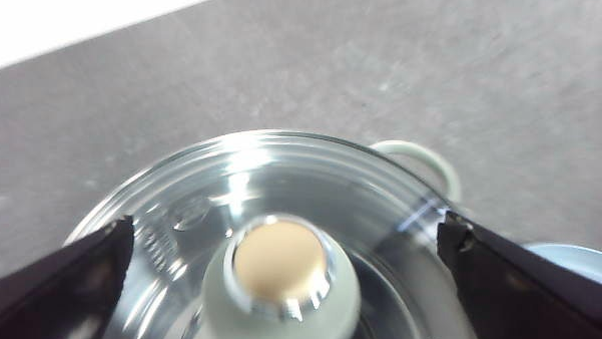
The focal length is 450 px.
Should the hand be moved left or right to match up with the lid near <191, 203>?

Left.

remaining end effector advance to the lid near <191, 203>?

About 0.138 meters.

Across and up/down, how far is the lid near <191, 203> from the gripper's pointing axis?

Left: 0.061 meters, down: 0.068 meters.

